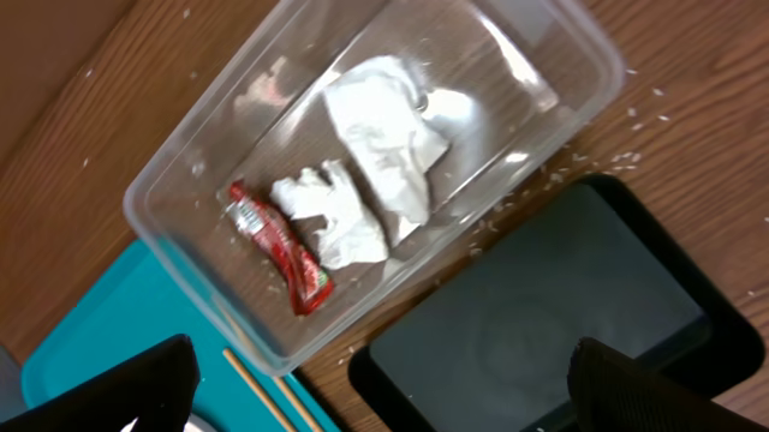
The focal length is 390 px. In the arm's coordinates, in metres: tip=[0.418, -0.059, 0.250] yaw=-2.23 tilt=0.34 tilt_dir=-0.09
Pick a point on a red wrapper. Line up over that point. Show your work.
Red wrapper: pixel (257, 217)
Spot straight below the gripper: (437, 213)
Gap right in the picture ≈ -0.160 m
Gap up in the picture ≈ -0.006 m
Picture right, in the arm's axes = (cos(yaw), sin(yaw)) = (cos(-2.23), sin(-2.23)) = (-0.612, -0.790)
Picture up, in the arm's axes = (-sin(yaw), cos(yaw)) = (0.790, -0.612)
Move = gap right × picture right + gap up × picture up = -0.160 × (-0.612, -0.790) + (-0.006) × (0.790, -0.612) = (0.093, 0.130) m
New position = tip + move = (0.418, -0.059) + (0.093, 0.130) = (0.511, 0.071) m
Distance to move = √(0.093² + 0.130²) = 0.160 m
Lined up already (within 0.02 m)? 0.160 ≥ 0.02, so no
